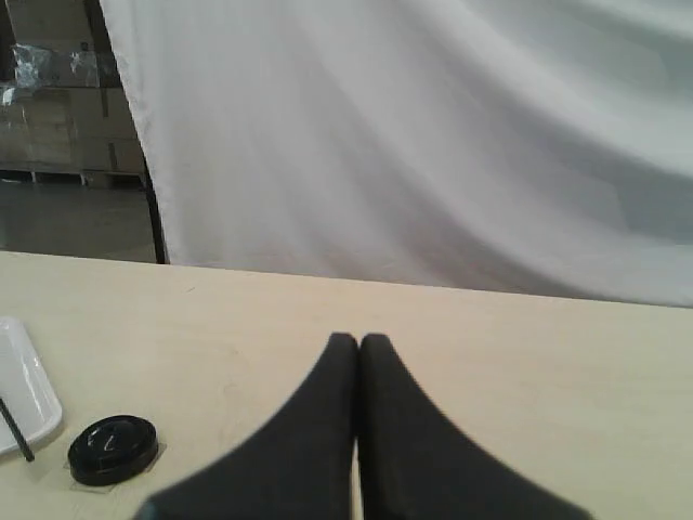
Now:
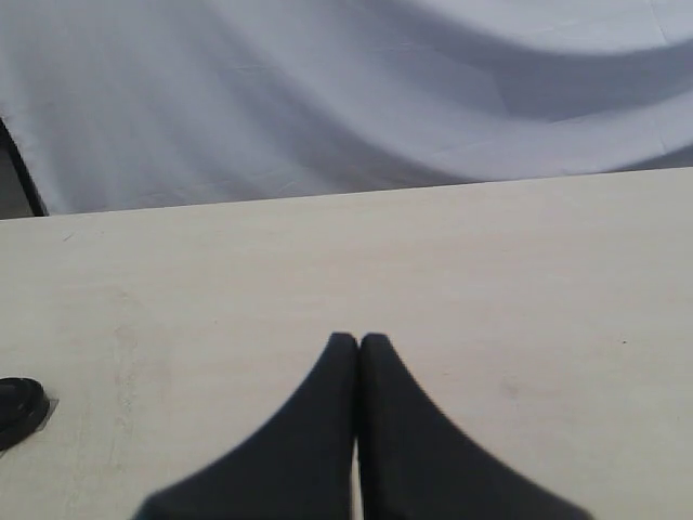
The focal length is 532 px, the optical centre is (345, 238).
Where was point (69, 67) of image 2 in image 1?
[215, 137]
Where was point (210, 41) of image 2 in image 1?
[341, 128]
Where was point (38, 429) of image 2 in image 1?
[145, 471]
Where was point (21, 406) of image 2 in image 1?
[135, 446]
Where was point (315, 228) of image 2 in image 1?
[420, 318]
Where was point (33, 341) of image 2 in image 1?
[150, 383]
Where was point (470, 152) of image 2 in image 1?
[583, 262]
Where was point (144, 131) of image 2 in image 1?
[267, 199]
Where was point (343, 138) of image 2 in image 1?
[452, 230]
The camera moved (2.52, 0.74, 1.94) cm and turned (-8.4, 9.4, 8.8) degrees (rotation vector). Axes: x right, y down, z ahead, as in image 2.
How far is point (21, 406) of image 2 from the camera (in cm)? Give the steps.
Same point in image 1: (135, 446)
Lens distortion: small
With the camera's turn undone = (135, 446) rotated by (8.4, -9.4, -8.8) degrees = (71, 409)
Disparity in x = 71 - 21 = 50 px
Pixels from centre = 71 - 345 = -274 px
Depth = (focal length * move right - pixels from centre * move ahead) / disparity = (532 * 2.52 - (-274) * 1.94) / 50 = (1340.64 - (-531.56)) / 50 = 1872.2 / 50 = 37.4 cm
